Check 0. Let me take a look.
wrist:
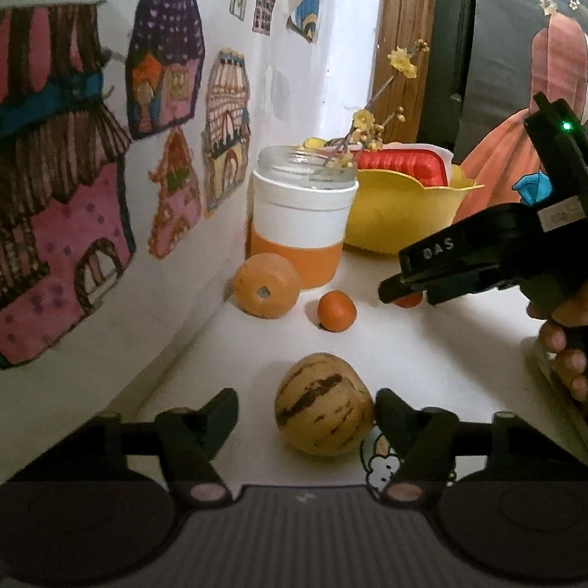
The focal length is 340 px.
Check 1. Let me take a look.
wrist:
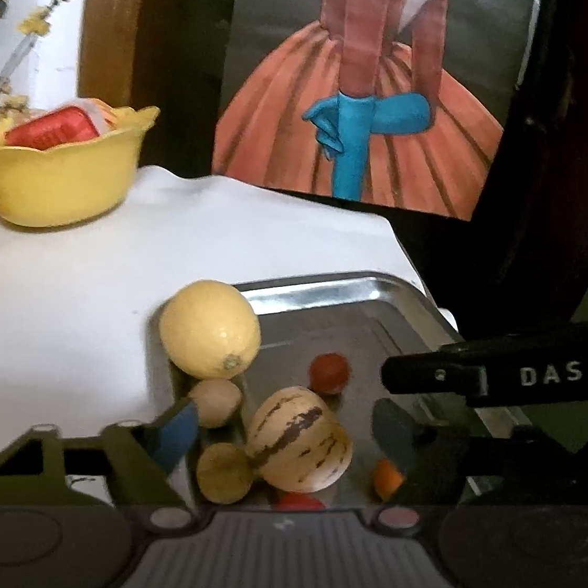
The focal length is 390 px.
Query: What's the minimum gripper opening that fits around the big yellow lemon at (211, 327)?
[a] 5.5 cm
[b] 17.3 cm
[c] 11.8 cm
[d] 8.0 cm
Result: a
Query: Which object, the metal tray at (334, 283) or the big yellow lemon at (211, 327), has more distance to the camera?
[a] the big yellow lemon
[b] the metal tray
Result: b
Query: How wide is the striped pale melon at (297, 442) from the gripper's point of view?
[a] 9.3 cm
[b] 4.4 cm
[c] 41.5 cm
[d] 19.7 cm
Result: b
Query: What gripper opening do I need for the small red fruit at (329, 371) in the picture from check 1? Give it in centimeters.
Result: 2.4 cm
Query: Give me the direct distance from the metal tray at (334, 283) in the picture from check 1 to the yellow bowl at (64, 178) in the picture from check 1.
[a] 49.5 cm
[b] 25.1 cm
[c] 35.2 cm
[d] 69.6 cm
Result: b
